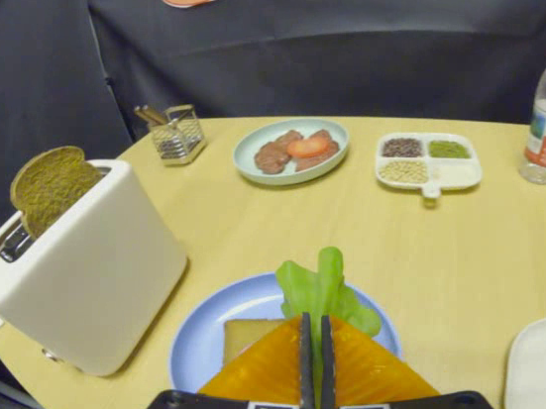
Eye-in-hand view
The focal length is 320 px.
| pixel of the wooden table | (481, 263) |
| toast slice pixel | (246, 336) |
